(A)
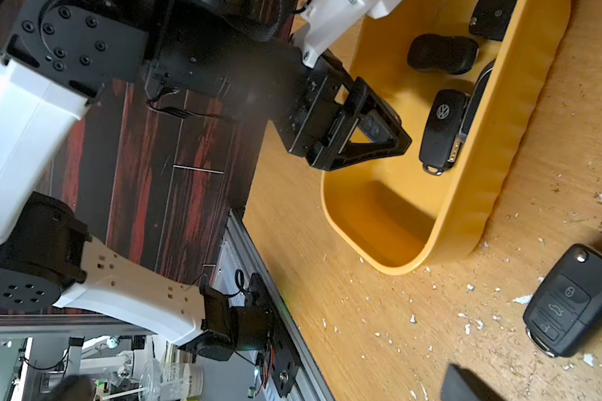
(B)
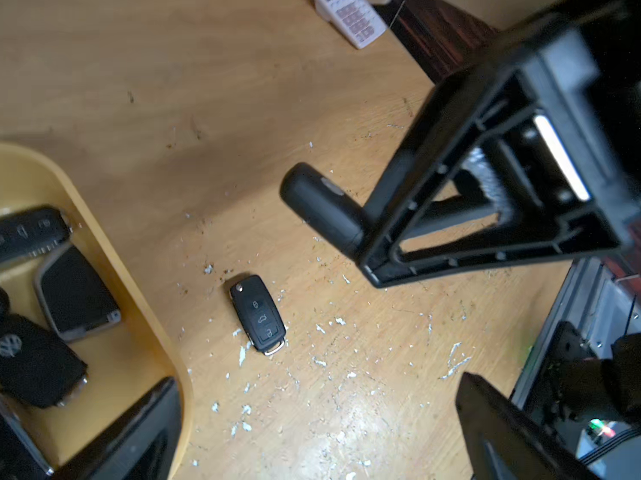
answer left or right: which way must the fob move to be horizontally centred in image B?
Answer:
right
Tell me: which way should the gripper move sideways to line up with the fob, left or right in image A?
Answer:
right
